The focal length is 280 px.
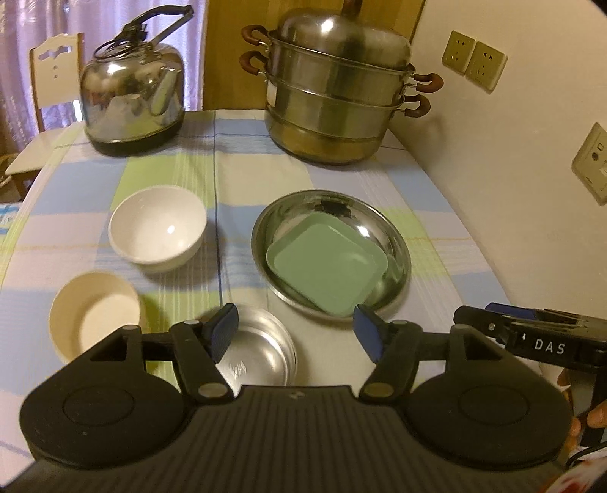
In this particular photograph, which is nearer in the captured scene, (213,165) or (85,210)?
(85,210)

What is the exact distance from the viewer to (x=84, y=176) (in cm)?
40.2

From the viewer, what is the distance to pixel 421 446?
4.0cm

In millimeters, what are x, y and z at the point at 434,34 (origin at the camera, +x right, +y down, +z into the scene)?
(328, -489, 479)

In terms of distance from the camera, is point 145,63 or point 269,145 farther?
point 269,145

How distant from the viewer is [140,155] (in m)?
0.465

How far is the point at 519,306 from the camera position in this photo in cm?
36.8

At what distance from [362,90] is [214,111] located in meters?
0.380

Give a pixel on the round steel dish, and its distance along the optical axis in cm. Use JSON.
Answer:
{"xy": [394, 242], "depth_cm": 38.2}

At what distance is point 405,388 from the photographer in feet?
0.197

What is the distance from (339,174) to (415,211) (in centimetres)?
16.0

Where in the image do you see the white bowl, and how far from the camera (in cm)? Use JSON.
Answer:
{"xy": [157, 229], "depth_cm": 33.5}

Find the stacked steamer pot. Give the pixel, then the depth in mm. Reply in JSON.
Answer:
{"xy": [337, 91], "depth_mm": 404}

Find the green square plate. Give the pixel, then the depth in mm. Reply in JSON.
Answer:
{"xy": [327, 263], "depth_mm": 372}

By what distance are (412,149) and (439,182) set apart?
12.9 centimetres

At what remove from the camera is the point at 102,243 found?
33.0 centimetres

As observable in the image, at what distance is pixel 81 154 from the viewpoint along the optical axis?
0.437 metres

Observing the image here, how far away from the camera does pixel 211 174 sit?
46.1cm

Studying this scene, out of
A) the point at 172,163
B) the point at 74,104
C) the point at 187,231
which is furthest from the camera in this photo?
the point at 74,104

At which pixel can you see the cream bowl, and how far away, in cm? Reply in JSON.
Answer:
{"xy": [95, 316], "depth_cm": 26.3}

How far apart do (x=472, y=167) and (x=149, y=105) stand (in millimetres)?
615

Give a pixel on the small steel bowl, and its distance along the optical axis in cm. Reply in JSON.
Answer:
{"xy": [261, 349], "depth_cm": 28.7}

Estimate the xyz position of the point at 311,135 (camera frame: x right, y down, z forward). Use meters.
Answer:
(0.026, -0.182, 0.469)
